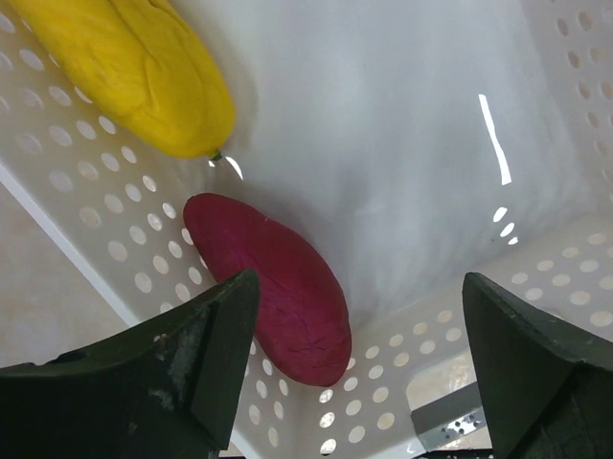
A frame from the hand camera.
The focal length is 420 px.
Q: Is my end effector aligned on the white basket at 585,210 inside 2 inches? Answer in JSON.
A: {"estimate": false}
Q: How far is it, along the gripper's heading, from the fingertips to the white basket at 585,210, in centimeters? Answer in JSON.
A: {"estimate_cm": 7.2}
